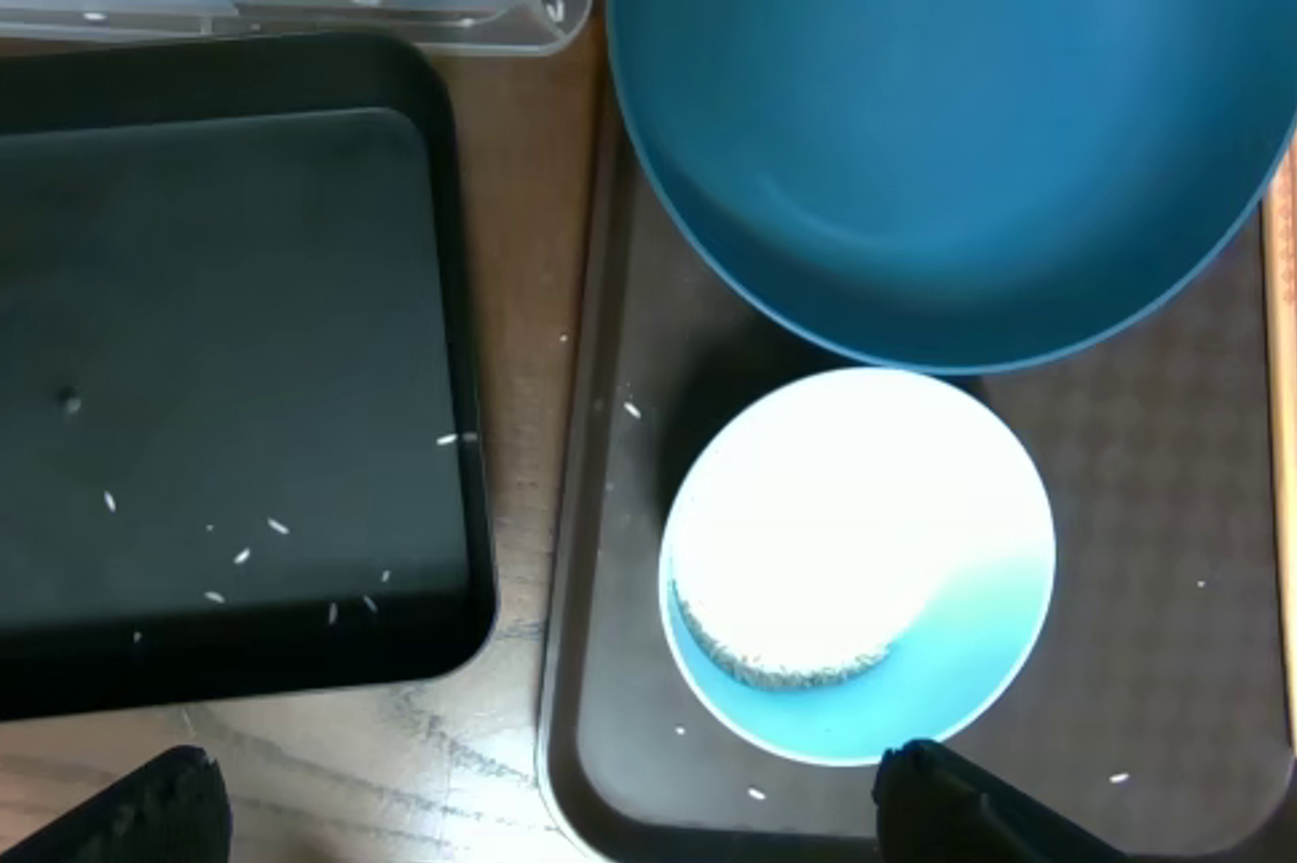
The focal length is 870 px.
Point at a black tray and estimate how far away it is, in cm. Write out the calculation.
Location: (76, 272)
Opposite edges: (38, 58), (92, 707)
Size in the image = √((92 − 38)² + (707 − 58)²) = 651 px
Actual size ≈ 20.4 cm
Distance from the camera = focal length × actual size ÷ size in the image = 870 × 20.4 ÷ 651 = 27.3 cm
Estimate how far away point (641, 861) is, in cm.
31.1
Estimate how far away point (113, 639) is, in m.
0.30
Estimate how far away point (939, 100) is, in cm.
28.0
